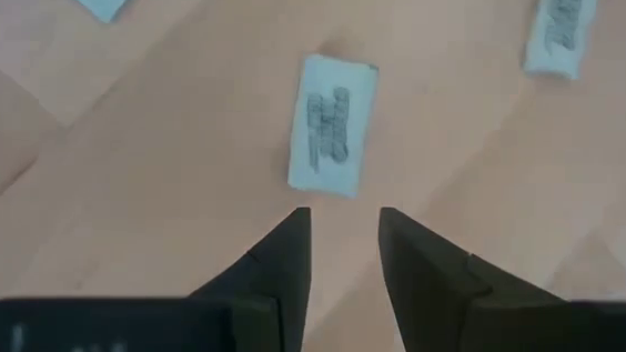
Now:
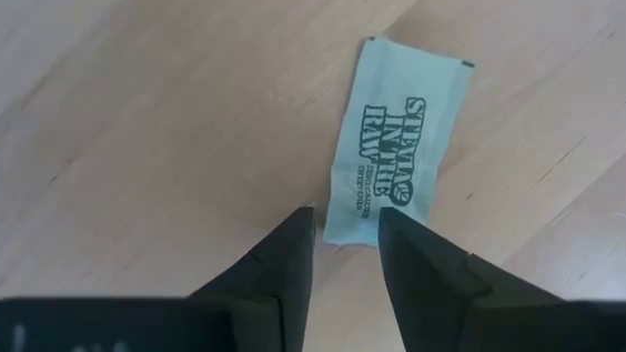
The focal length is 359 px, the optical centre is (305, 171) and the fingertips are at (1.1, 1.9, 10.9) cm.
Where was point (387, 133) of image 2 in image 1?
[325, 114]
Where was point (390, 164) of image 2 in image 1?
[329, 134]
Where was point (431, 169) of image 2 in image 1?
[358, 137]
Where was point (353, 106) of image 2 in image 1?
[301, 99]
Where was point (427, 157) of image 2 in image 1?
[354, 128]
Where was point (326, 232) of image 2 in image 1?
[290, 180]
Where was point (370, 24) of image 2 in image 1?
[307, 46]
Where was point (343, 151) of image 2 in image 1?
[297, 128]
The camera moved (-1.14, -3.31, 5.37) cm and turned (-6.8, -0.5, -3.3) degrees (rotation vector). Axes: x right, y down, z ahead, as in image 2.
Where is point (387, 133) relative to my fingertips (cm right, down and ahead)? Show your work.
In image 1: (325, 114)
Lens distortion: small
Corrected for the turn = (325, 114) rotated by (6.8, 0.5, 3.3) degrees = (333, 71)
Shift in y = 71 - 133 = -62 px
Pixels from centre = 71 - 171 = -100 px
Depth = (focal length * move down - pixels from centre * move ahead) / shift = (359 * (-3.31) - (-100) * 5.37) / (-62) = (-1188.29 - (-537)) / (-62) = -651.29 / (-62) = 10.5 cm
Right of the camera = (x - centre x) * depth / focal length = (387 - 305) * 10.5 / 359 = 2.4 cm
Down from the camera = (y - centre y) * depth / focal length = (133 - 171) * 10.5 / 359 = -1.1 cm
From the fingertips = (right, down, depth) - fingertips = (2.4, -1.1, 10.5) - (1.1, 1.9, 10.9) = (1.3, -3.0, -0.4) cm
If I closed now, would that point be between the fingertips? no
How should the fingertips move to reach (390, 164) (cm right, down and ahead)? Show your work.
In image 1: (329, 134)
Lens distortion: small
Corrected for the turn = (329, 134) rotated by (6.8, 0.5, 3.3) degrees = (336, 92)
Shift in y = 92 - 164 = -72 px
Pixels from centre = 92 - 171 = -79 px
Depth = (focal length * move down - pixels from centre * move ahead) / shift = (359 * (-3.31) - (-79) * 5.37) / (-72) = (-1188.29 - (-424.23)) / (-72) = -764.06 / (-72) = 10.6 cm
Right of the camera = (x - centre x) * depth / focal length = (390 - 305) * 10.6 / 359 = 2.5 cm
Down from the camera = (y - centre y) * depth / focal length = (164 - 171) * 10.6 / 359 = -0.2 cm
From the fingertips = (right, down, depth) - fingertips = (2.5, -0.2, 10.6) - (1.1, 1.9, 10.9) = (1.4, -2.1, -0.3) cm
If I closed now, would that point be between the fingertips? no
